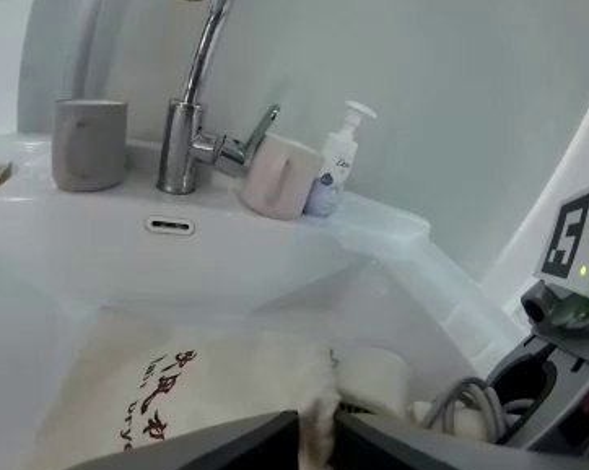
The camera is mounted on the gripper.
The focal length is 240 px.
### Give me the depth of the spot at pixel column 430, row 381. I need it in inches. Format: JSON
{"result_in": 9.0}

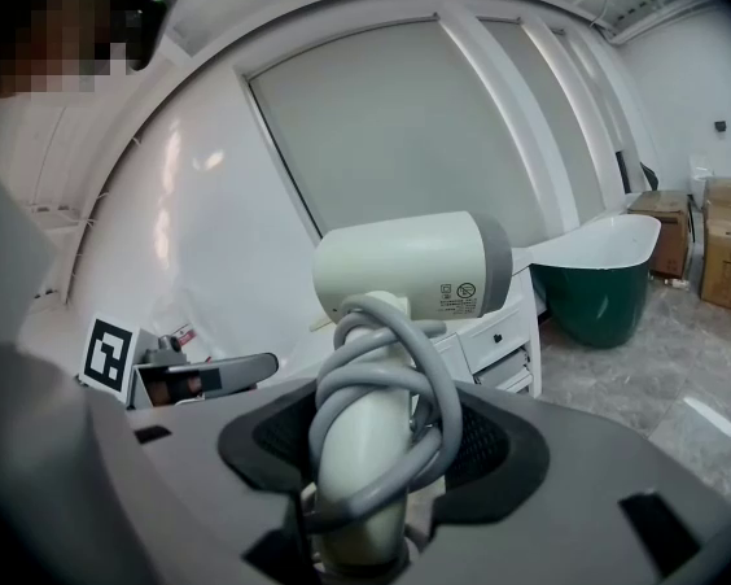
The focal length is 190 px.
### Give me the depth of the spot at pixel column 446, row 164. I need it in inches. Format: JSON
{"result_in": 40.8}

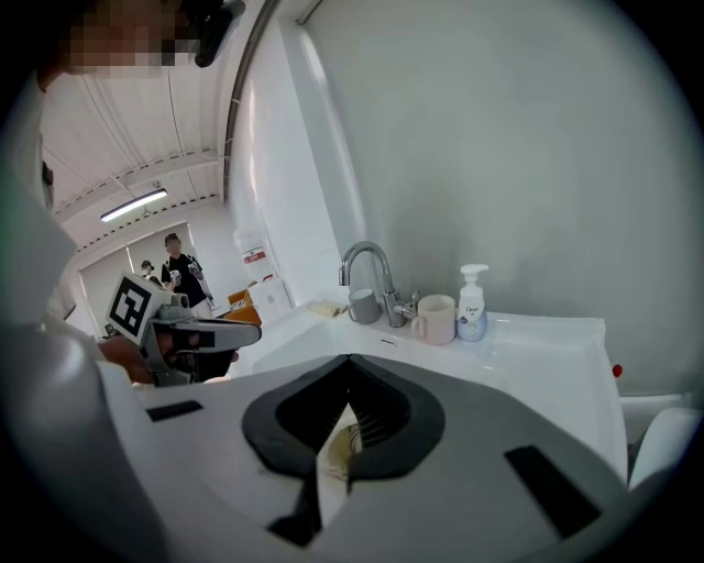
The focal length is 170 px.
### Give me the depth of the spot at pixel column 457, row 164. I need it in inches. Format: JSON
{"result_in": 14.4}

